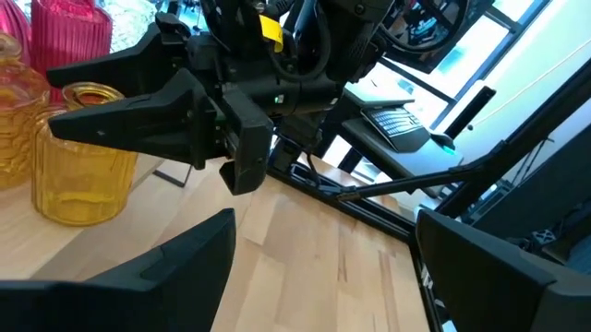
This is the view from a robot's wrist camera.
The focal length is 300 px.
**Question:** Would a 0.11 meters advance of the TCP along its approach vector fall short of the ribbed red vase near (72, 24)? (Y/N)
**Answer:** Y

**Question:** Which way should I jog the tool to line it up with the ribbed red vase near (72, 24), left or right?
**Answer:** left

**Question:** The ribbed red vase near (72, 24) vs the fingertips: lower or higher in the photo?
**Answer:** higher

